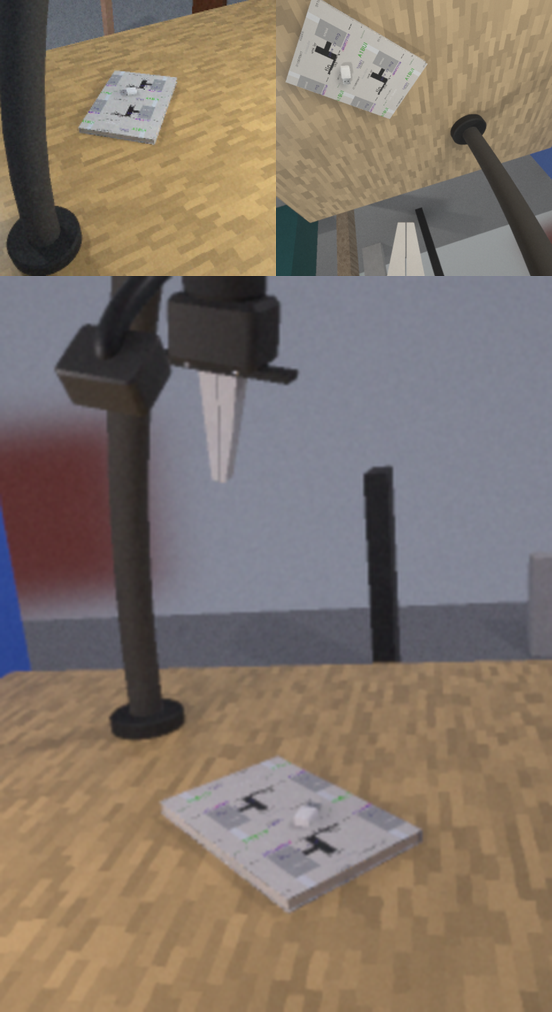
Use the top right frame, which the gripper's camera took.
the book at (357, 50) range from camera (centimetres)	33
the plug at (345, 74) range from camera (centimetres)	34
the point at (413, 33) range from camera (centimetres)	35
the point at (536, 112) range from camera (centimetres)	59
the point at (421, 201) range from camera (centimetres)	268
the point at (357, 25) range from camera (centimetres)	31
